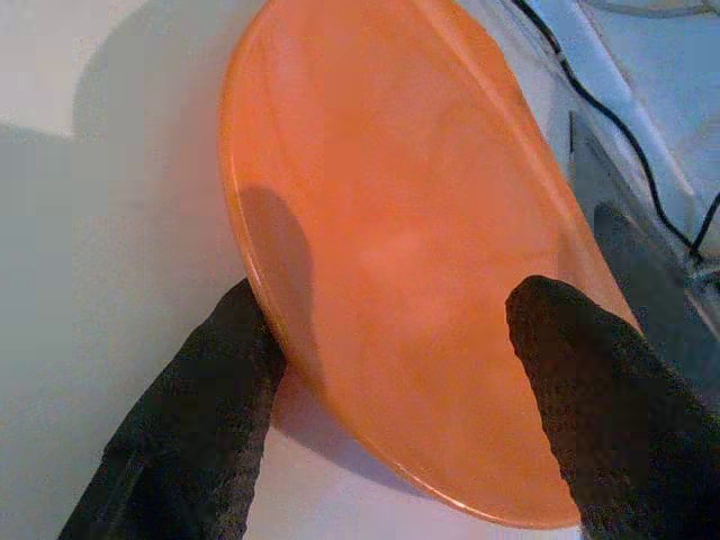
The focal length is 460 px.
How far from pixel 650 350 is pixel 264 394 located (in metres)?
0.063

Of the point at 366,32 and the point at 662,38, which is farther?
the point at 662,38

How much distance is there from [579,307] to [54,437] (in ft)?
0.306

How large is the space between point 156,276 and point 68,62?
0.053m

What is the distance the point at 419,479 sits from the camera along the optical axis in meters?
0.098

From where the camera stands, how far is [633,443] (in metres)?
0.063

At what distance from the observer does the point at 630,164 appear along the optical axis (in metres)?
0.468

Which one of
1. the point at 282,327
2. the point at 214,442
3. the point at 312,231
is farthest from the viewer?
the point at 312,231

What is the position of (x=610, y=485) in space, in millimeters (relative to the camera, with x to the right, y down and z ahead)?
(37, 31, 67)

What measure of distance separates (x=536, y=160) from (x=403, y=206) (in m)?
0.127

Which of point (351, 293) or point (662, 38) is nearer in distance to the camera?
point (351, 293)

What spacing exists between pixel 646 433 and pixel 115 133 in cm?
11.4

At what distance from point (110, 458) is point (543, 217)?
22.3cm

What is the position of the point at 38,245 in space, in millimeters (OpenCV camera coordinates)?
(-60, -6, 86)

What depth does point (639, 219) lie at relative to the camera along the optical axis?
426 millimetres

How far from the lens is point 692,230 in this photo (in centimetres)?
49.8

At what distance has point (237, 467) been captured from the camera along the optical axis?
0.223ft

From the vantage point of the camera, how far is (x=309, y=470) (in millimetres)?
93

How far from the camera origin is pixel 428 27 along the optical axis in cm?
20.6

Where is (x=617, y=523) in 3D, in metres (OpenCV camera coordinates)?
(0.037, 0.035, 0.065)

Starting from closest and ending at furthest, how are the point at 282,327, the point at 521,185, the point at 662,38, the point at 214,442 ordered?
the point at 214,442 → the point at 282,327 → the point at 521,185 → the point at 662,38

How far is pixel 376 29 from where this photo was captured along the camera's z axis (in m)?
0.174

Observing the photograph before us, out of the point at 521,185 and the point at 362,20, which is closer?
the point at 362,20
